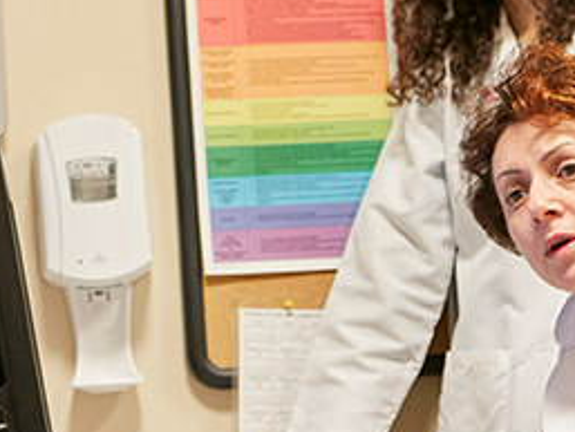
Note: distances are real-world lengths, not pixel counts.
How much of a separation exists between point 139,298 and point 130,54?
0.41m

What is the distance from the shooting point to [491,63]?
6.18 ft

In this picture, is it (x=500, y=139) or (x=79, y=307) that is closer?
(x=500, y=139)

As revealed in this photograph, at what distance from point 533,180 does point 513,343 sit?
20.0 inches

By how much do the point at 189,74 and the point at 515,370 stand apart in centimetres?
72

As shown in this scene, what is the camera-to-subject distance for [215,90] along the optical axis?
2.00 metres

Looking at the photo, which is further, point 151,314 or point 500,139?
point 151,314

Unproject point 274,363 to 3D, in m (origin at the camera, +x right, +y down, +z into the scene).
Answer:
(-0.02, 0.24, 1.95)

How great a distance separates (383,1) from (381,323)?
56 cm

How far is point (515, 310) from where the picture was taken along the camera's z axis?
1771mm

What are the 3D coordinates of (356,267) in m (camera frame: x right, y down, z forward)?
(0.11, 0.08, 1.90)

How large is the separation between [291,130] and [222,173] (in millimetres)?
137

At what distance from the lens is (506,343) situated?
178 cm

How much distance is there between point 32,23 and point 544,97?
97 centimetres

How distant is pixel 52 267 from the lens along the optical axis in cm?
188

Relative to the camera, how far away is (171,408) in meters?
1.95

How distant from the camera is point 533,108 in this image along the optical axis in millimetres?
1337

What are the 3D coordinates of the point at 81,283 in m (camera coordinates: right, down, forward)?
(-0.33, 0.11, 1.88)

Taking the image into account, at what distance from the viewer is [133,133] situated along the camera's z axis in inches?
76.7

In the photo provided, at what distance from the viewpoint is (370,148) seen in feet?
6.66

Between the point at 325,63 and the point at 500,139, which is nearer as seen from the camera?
the point at 500,139
